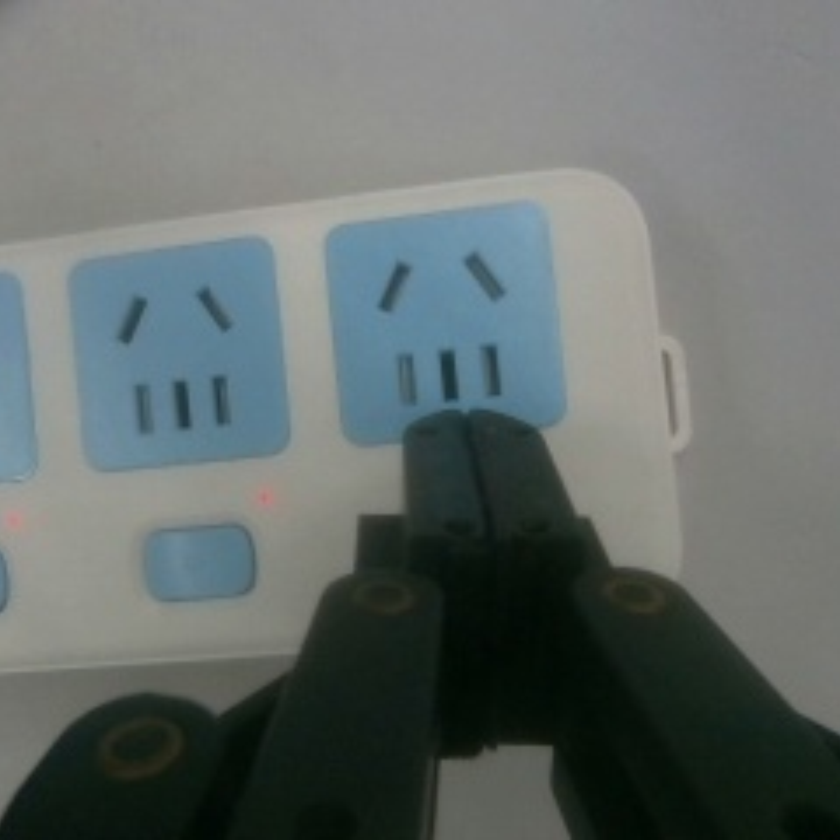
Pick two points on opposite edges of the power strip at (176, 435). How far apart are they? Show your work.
Actual span: about 6.9 cm
Edge pixels: (148, 225), (207, 655)
Apparent span = sqrt((207 - 148)^2 + (655 - 225)^2) = 434 px
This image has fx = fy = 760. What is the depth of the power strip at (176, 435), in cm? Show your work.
Distance = focal length * actual span / apparent span = 760 * 6.9 / 434 = 12.1 cm
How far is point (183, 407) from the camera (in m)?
0.120
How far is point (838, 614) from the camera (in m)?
0.138
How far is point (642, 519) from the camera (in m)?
0.113
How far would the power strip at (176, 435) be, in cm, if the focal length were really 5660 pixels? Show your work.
Distance = focal length * actual span / apparent span = 5660 * 6.9 / 434 = 90.0 cm
